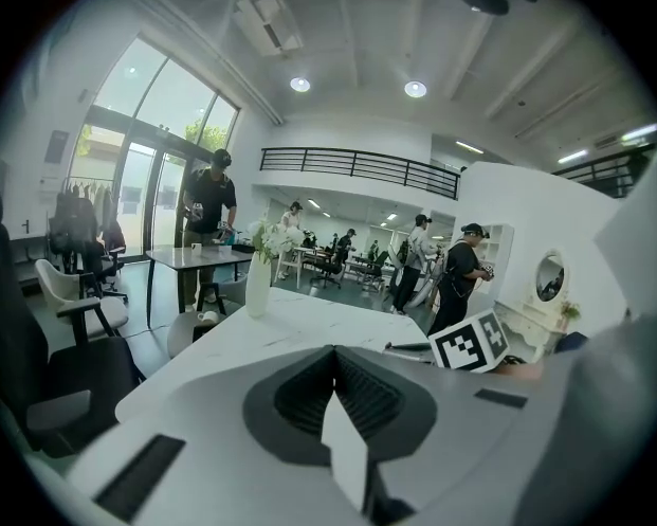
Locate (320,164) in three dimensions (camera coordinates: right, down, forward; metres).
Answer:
(-0.254, -2.913, 4.292)

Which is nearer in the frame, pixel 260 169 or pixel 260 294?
pixel 260 294

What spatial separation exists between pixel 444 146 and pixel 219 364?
7.20 m

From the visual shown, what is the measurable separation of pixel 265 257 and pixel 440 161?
7.47 meters

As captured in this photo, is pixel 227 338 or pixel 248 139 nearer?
pixel 227 338

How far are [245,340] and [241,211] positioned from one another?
5.23 metres

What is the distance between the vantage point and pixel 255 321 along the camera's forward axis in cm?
47.3

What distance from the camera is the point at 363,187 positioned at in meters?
3.99

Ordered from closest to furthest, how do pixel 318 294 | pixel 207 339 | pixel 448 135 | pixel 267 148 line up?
pixel 207 339, pixel 318 294, pixel 448 135, pixel 267 148

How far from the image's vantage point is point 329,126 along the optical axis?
4051 millimetres

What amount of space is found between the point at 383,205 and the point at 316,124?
3370 millimetres

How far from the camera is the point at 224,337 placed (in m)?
0.36

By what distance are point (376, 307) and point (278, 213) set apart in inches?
224.84

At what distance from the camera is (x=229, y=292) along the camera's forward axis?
0.96 meters

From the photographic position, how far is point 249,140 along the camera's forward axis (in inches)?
153.63

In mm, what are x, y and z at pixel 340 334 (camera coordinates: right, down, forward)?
(39, 243, 508)

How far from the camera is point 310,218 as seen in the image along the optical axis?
8.15 metres

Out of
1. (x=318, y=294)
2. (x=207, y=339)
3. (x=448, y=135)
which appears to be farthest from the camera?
(x=448, y=135)

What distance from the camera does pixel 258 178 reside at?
464.8 centimetres

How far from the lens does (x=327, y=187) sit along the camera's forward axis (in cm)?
421.4

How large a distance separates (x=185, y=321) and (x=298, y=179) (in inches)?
180.55

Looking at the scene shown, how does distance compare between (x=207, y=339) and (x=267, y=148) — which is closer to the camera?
(x=207, y=339)

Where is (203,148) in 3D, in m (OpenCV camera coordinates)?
(-3.110, -2.866, 2.881)
